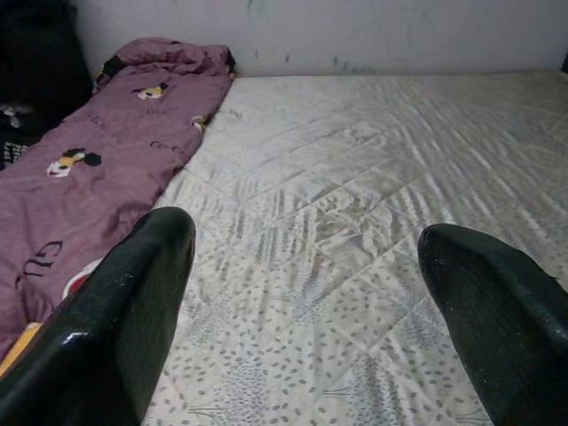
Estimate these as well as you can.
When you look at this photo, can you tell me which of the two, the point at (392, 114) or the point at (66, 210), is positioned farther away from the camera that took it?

The point at (392, 114) is deeper.

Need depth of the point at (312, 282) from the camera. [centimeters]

Looks like 56.9 centimetres.

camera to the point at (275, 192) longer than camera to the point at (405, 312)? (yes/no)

yes

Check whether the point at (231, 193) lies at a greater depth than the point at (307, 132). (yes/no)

no

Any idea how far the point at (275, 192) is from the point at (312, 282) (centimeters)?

Straight line: 26.5 centimetres.

